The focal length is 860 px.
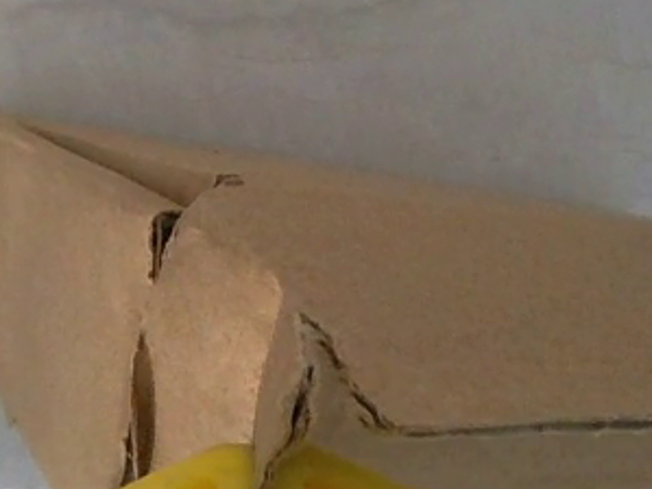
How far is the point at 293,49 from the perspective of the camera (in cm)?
29.0

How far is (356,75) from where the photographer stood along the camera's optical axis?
1.000 feet

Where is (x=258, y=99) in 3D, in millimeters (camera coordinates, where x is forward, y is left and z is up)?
(288, 23, 49)

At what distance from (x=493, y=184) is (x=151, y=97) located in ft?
0.484

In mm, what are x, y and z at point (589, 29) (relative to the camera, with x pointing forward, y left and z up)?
(353, -107, 88)

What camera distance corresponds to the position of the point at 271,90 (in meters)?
0.290

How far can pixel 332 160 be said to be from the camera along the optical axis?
309 mm

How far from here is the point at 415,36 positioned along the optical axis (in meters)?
0.313

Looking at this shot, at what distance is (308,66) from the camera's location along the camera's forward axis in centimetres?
29.4

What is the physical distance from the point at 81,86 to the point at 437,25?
0.442 feet

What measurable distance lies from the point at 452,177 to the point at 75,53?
0.505 feet

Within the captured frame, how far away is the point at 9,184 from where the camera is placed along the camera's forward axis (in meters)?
0.191

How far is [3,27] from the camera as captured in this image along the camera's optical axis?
0.242m

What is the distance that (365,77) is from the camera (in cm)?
30.7

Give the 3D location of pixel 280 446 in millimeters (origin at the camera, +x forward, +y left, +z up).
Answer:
(85, 5, -19)
